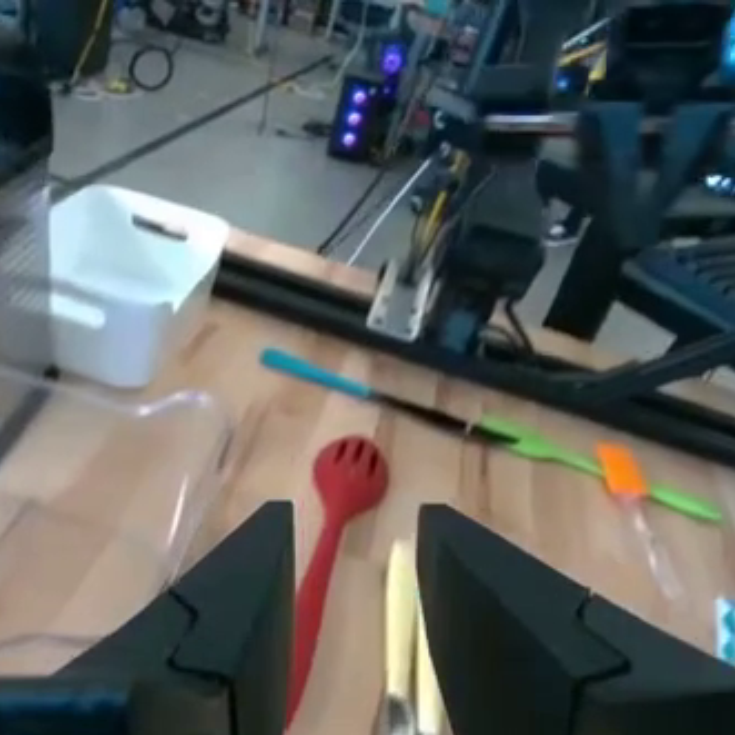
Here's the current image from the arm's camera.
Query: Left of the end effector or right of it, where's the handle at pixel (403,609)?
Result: right
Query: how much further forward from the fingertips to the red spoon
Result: 37.1cm
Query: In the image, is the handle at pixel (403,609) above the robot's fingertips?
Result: no
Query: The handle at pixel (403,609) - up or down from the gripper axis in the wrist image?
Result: down
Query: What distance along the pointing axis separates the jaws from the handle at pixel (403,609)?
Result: 26.0cm
